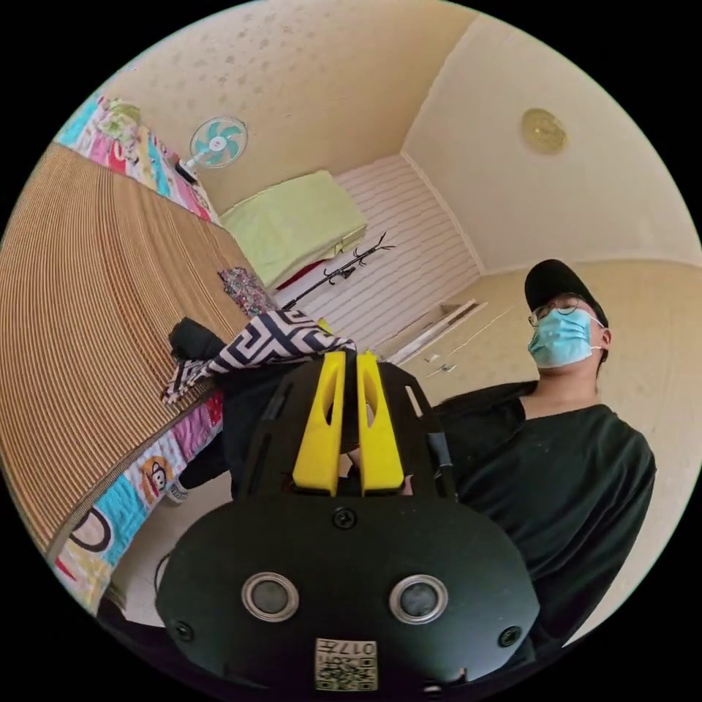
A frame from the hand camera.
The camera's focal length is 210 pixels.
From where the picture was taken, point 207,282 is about 656 mm away.
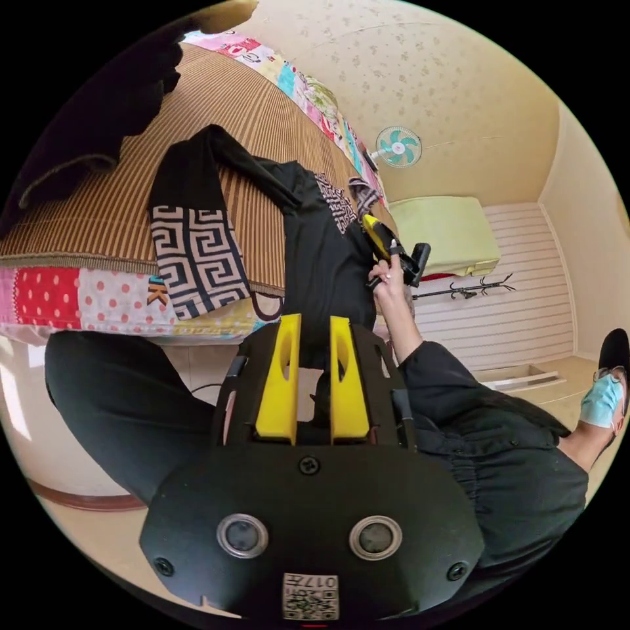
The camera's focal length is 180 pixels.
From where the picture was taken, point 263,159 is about 321 mm away.
